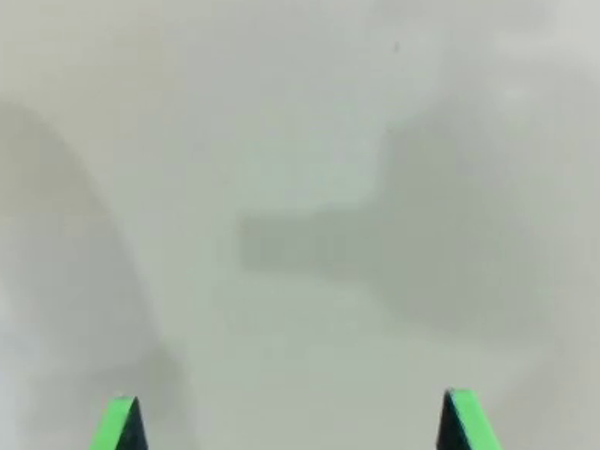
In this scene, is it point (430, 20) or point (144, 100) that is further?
point (144, 100)

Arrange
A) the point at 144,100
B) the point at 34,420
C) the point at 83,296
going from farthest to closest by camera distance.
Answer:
the point at 34,420
the point at 83,296
the point at 144,100

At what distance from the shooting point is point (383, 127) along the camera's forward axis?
0.846ft

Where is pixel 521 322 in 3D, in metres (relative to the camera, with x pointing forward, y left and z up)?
(0.269, -0.114, -0.049)

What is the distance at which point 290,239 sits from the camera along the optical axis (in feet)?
0.91

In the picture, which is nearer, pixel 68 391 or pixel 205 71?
pixel 205 71

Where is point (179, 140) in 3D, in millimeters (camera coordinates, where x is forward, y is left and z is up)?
(273, 60, 43)

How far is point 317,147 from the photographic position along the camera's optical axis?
0.26 m

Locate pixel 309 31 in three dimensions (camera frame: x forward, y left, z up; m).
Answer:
(0.252, -0.005, 0.091)

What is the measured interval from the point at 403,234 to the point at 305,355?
0.272ft

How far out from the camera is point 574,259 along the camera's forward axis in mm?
258

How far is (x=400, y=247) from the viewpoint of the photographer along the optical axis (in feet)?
0.89

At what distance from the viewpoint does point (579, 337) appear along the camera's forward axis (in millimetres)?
266

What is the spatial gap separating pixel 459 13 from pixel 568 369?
0.632 ft

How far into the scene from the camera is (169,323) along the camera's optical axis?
29.7cm

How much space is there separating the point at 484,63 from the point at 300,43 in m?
0.09

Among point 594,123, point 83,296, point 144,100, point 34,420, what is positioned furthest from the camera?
point 34,420

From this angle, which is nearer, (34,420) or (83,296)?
(83,296)

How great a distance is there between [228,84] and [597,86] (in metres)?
0.18

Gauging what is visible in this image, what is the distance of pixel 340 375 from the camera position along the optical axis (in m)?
0.29

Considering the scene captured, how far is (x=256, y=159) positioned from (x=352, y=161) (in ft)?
0.15

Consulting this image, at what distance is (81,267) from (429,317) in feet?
0.63

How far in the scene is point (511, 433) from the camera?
0.28m
